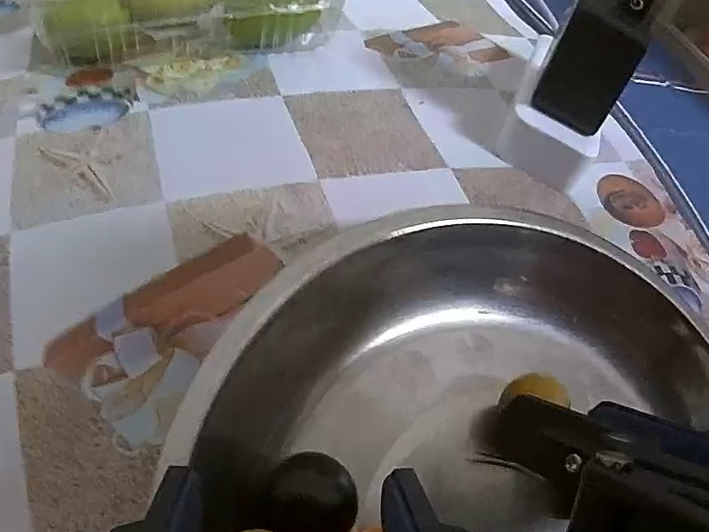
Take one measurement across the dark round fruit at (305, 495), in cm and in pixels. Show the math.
Actual size ≈ 2.7 cm
Edge pixels: (270, 477), (354, 521)
Apparent size = sqrt((354 - 270)^2 + (521 - 477)^2) = 95 px
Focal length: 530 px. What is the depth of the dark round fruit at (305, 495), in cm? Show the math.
Distance = focal length * actual size / apparent size = 530 * 2.7 / 95 = 15.1 cm
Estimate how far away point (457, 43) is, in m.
0.292
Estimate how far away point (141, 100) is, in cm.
23.7
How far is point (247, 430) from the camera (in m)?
0.156
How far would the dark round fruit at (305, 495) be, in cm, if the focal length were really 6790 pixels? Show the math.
Distance = focal length * actual size / apparent size = 6790 * 2.7 / 95 = 193.0 cm
